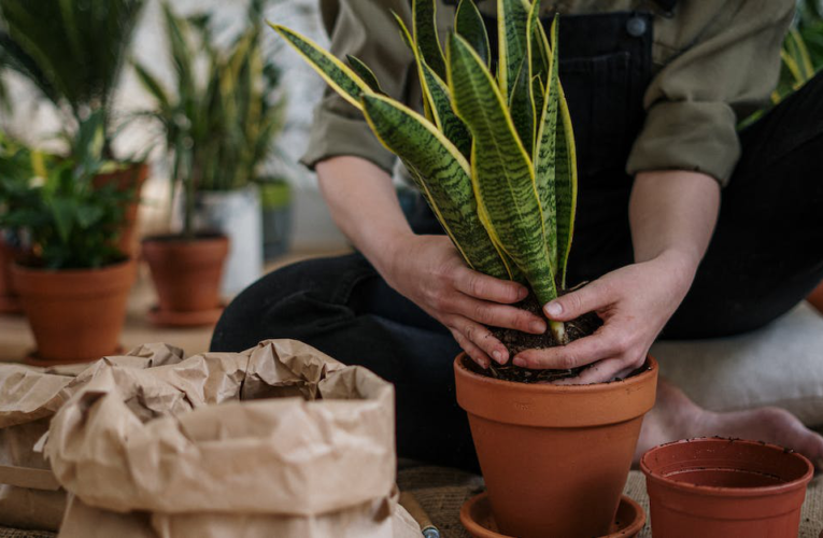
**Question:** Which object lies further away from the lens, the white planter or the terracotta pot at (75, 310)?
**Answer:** The white planter

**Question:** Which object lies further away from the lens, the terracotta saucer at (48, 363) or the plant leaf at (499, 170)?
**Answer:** The terracotta saucer

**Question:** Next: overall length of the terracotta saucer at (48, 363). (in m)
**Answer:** ~0.14 m

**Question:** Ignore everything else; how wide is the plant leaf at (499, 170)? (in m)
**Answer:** ~0.05 m

